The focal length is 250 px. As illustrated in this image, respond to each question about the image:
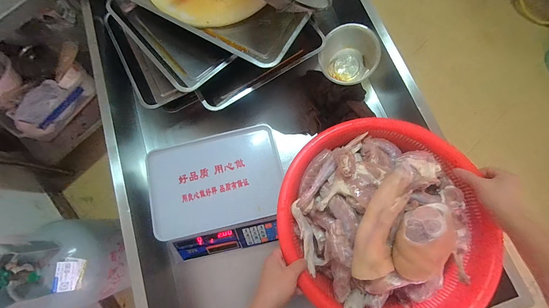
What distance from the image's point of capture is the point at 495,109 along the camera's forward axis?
126.3cm

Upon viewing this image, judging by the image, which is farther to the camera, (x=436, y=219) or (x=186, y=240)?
(x=186, y=240)

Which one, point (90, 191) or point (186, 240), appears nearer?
point (186, 240)

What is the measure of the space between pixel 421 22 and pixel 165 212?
1587 mm

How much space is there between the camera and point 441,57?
1.373 m

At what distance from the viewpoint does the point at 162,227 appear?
22.41 inches

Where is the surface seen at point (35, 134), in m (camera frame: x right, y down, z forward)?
(-0.893, -0.074, 0.934)

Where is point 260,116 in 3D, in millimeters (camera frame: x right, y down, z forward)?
(-42, -117, 774)

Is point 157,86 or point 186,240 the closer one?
point 186,240

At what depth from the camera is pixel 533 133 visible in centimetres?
122.4

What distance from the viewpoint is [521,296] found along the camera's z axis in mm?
472

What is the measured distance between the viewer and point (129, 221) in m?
0.551

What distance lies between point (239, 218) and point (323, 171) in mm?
228

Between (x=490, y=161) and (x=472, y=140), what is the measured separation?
0.466 ft

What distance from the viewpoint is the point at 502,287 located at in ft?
1.622

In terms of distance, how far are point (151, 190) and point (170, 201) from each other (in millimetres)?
50

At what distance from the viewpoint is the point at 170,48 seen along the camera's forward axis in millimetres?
652

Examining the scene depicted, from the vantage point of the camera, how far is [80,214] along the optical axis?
1.124 metres

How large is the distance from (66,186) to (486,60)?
2.102 meters

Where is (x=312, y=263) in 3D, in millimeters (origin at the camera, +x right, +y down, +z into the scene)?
(75, 218, 496)

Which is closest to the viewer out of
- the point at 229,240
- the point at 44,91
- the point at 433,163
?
the point at 433,163

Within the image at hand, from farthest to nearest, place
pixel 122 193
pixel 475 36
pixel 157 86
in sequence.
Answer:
pixel 475 36 → pixel 157 86 → pixel 122 193

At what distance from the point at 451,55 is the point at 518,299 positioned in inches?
51.21
